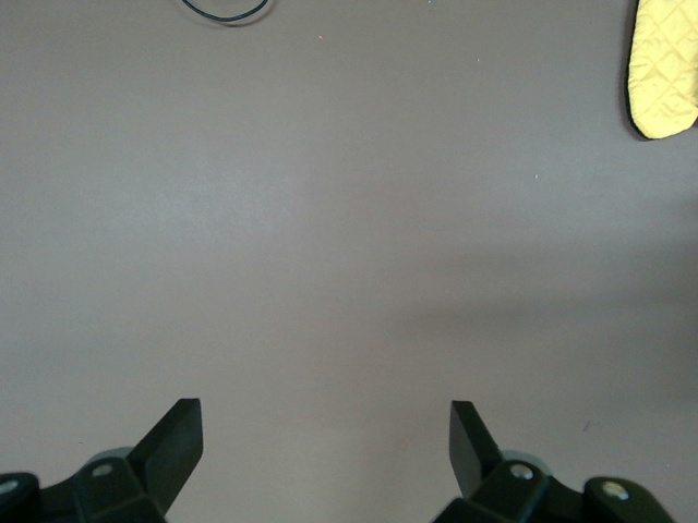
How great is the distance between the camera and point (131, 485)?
0.325ft

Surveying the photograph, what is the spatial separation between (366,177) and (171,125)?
0.28 m

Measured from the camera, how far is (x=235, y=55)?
580 mm

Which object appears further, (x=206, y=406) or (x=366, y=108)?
(x=206, y=406)

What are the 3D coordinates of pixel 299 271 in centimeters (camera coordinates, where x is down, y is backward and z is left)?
(0.8, -60.5, 7.6)

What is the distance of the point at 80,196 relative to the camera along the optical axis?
1.964ft

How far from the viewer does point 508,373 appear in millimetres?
616

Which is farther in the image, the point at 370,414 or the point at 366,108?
the point at 370,414

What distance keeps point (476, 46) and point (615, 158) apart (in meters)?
0.25

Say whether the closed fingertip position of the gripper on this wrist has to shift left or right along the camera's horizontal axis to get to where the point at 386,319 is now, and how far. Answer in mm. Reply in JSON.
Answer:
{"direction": "right", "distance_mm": 60}

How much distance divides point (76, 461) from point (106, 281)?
28.2 centimetres

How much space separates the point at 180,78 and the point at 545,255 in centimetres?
57.1

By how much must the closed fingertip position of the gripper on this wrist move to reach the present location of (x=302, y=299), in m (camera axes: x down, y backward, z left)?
(-0.015, -0.444, 0.061)

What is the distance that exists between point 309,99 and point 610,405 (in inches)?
24.53

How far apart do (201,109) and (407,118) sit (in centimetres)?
28.8

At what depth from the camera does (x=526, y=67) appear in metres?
0.58

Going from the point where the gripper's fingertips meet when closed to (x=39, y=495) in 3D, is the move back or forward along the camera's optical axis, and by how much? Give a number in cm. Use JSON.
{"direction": "back", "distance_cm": 6.3}

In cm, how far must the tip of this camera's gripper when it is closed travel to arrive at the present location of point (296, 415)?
49.3

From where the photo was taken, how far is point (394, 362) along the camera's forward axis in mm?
616

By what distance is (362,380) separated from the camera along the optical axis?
61.9 cm

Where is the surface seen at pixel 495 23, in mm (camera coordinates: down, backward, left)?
(-333, -574, -196)

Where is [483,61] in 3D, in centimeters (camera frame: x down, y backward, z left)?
(-28.2, -57.9, -18.1)

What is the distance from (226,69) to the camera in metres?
0.58

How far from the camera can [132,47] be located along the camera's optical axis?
58.0cm
